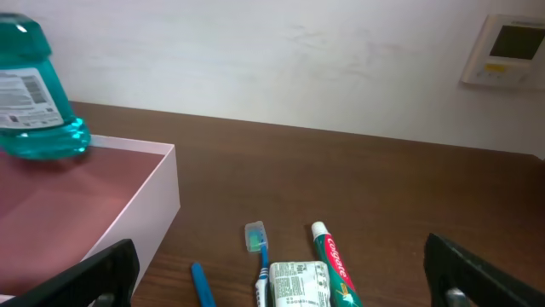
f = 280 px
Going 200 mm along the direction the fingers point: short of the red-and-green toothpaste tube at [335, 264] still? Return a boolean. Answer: false
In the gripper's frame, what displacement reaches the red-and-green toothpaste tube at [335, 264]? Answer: 66 mm to the right, 147 mm down and 135 mm forward
